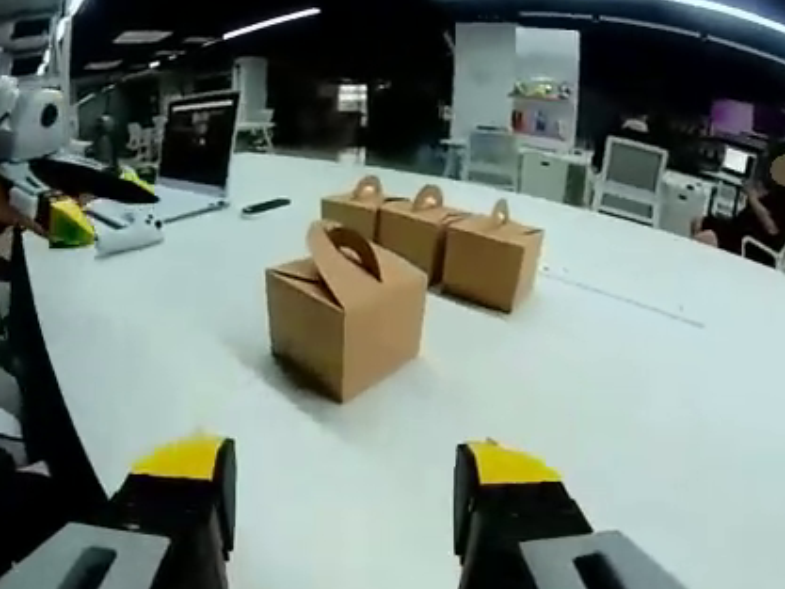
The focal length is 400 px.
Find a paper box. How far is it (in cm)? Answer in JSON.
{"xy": [345, 307], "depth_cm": 26.7}
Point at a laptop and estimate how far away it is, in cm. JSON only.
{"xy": [198, 132], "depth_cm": 88.7}
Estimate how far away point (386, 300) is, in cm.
29.1
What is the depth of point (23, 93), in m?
0.244
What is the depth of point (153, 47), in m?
5.103
